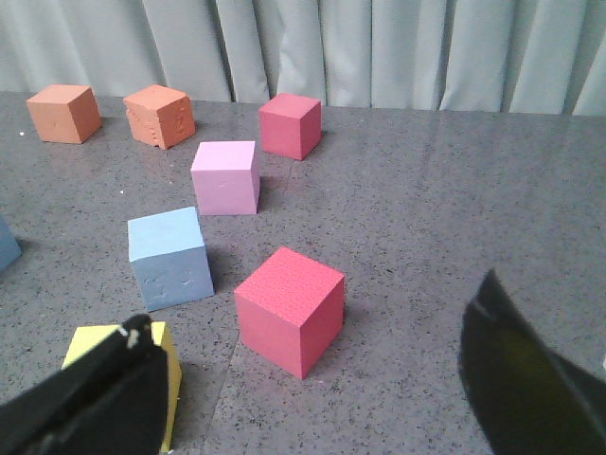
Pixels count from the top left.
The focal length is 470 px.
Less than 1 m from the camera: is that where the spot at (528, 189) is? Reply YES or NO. YES
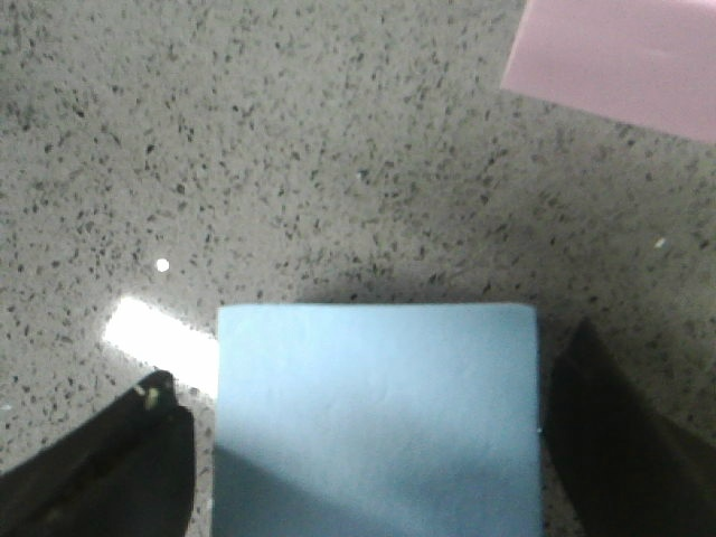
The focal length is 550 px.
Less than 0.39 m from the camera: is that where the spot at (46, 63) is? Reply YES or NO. YES
